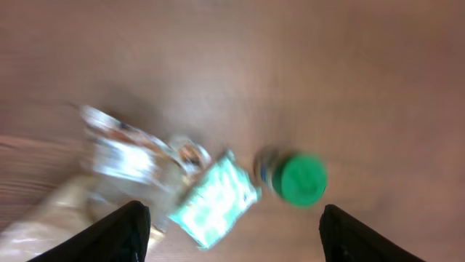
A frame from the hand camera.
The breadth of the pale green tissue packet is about three inches.
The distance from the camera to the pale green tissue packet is thirteen inches.
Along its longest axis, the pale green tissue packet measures four inches.
